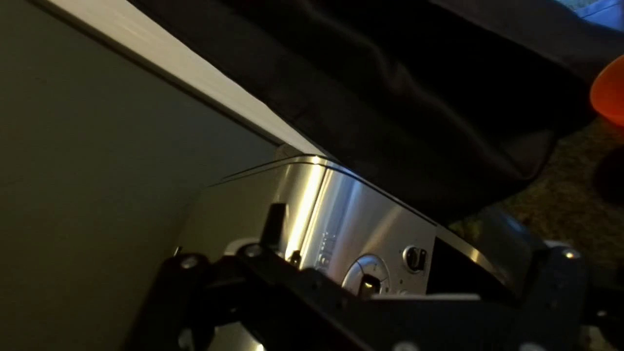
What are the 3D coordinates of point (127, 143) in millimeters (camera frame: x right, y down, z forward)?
(-216, -39, 415)

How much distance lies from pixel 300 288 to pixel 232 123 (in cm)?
41.0

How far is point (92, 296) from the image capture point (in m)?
0.371

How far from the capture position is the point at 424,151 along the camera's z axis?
0.517 meters

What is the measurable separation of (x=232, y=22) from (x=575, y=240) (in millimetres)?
493

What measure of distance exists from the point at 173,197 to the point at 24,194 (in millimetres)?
140

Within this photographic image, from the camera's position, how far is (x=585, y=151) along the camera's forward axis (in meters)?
0.452

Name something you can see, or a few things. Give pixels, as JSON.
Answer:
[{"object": "boxy brushed-silver coffee maker", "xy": [360, 222]}]

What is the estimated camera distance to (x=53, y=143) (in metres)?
0.379

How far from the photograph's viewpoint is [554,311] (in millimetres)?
82

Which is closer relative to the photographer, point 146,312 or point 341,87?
point 146,312

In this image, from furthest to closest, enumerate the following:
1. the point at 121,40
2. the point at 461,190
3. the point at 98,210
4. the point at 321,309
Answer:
the point at 461,190
the point at 121,40
the point at 98,210
the point at 321,309

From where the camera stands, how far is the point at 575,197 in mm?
436

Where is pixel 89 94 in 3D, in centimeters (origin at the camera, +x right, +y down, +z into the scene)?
(-25.5, -9.4, 40.6)

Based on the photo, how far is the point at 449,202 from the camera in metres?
0.539

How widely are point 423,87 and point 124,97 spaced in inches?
14.84

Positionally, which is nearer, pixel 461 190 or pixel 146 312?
pixel 146 312

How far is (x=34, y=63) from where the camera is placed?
15.18 inches
